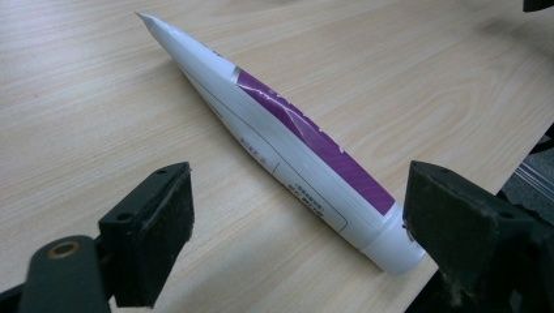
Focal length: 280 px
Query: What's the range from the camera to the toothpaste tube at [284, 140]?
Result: about 5.5in
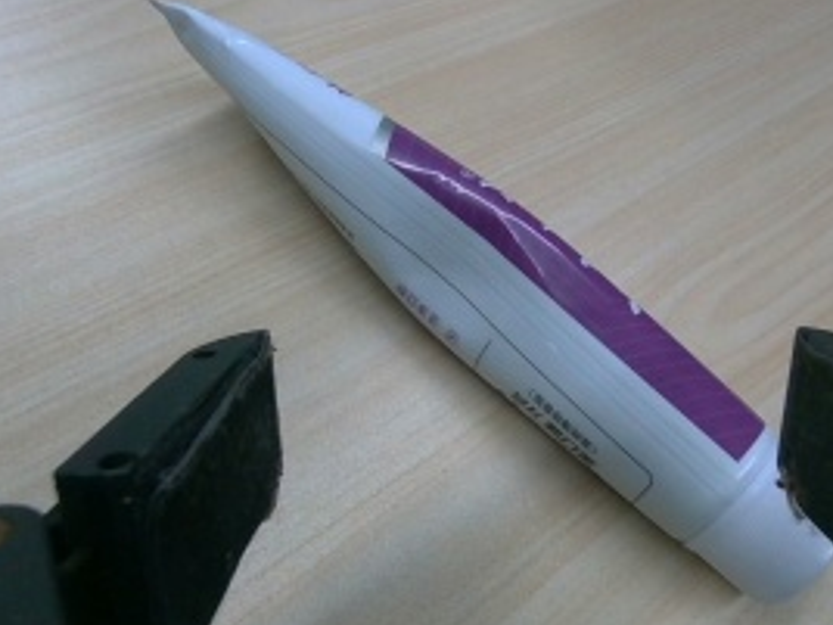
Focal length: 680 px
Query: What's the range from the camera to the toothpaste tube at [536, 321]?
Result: about 5.5in
